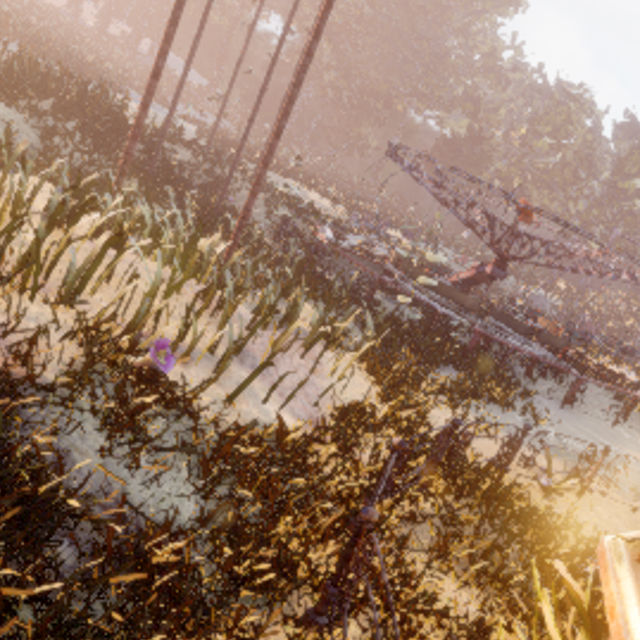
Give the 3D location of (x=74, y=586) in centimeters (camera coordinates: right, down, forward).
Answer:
(-153, 170, 473)

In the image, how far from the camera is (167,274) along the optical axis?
479 inches

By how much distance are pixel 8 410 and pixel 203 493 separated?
2.07 meters

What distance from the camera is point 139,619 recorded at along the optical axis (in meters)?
4.86

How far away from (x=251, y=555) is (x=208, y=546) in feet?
1.67

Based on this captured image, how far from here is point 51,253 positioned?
10560mm

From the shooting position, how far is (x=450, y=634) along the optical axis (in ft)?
21.6

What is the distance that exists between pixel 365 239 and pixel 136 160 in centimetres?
847

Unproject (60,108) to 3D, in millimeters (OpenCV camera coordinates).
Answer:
(-6798, -5408, 21902)

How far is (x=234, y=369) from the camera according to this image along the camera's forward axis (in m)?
10.1

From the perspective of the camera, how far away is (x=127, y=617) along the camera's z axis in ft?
16.5

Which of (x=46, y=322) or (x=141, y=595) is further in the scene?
(x=46, y=322)

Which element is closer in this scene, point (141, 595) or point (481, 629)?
point (141, 595)

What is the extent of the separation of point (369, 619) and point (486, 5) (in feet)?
261

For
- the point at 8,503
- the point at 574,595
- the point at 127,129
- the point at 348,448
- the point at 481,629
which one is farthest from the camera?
the point at 127,129

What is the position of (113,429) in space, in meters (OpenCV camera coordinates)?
(-1.78, 1.00, 6.70)

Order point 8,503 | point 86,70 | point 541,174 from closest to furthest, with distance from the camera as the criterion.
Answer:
point 8,503 < point 86,70 < point 541,174

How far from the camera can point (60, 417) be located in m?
6.42

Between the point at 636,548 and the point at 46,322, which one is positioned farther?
the point at 46,322

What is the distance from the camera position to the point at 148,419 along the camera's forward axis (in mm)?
7185

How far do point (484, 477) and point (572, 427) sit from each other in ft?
28.4

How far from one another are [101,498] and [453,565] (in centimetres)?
415

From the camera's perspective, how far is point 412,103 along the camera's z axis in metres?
82.4
